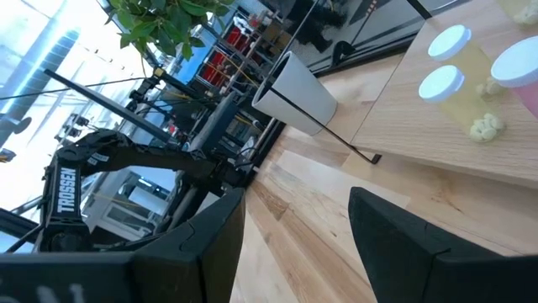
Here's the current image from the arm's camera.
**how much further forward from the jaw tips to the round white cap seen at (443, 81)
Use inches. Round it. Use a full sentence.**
The remaining forward travel before the fingers are even with the round white cap seen at (443, 81) is 4 in.

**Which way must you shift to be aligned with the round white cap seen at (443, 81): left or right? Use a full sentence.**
Aligning the TCP with the round white cap seen at (443, 81) requires a shift to the right.

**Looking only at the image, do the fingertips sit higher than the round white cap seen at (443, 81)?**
No.

